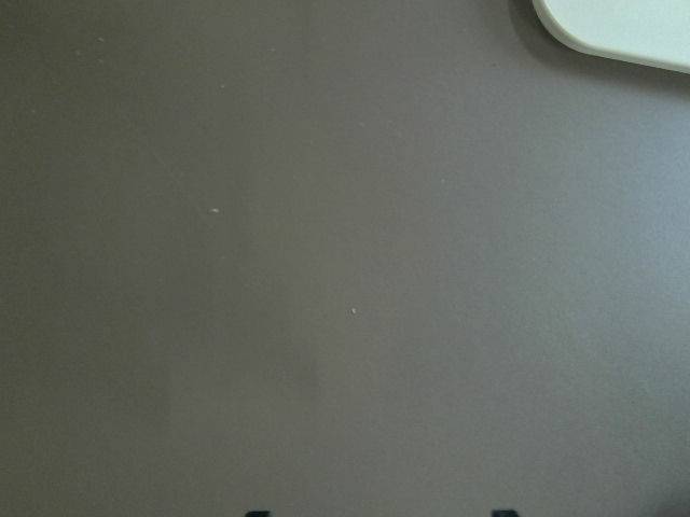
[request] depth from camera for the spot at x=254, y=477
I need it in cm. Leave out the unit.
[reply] 20.8
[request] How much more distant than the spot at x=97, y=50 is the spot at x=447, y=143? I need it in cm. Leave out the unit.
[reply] 3.4
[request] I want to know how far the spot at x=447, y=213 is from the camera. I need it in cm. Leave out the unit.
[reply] 24.2
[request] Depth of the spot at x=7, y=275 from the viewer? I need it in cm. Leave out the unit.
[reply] 19.5
